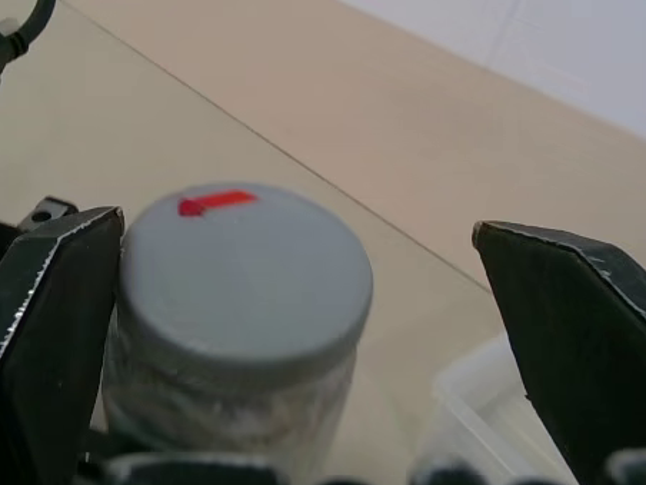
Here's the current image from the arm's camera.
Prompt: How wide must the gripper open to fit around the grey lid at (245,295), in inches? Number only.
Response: 1.7

